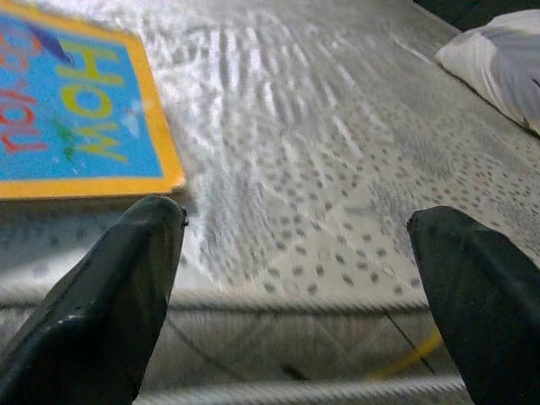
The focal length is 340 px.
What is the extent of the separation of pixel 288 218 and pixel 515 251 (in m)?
0.21

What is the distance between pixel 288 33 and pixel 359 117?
333 mm

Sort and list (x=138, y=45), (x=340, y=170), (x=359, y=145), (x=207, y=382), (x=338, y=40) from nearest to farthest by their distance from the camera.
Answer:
(x=207, y=382), (x=138, y=45), (x=340, y=170), (x=359, y=145), (x=338, y=40)

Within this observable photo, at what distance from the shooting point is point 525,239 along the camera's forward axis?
1.089ft

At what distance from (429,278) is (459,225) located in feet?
0.06

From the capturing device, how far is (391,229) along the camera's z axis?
0.978 ft

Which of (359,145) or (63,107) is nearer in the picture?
(63,107)

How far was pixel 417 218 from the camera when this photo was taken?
10.0cm

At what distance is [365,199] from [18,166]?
266mm

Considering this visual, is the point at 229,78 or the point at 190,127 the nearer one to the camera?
the point at 190,127

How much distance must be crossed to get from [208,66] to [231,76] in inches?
1.55

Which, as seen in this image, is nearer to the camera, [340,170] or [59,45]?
[59,45]

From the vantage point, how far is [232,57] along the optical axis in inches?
20.42

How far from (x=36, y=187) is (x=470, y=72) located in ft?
2.44

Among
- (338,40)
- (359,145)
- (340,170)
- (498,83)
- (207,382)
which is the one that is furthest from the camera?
(338,40)

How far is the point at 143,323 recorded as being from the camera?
7.3 centimetres

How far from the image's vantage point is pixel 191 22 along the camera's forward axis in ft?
2.00

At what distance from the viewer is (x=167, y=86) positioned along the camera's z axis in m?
0.41

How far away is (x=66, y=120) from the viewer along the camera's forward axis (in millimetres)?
223

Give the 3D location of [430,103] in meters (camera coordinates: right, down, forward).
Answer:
(0.265, -0.159, 0.568)

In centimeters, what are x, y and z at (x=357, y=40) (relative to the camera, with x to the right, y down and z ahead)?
(19.6, -36.0, 77.5)

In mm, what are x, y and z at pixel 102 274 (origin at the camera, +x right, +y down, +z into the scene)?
(-30, 13, 61)

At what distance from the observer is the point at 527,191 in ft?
1.35
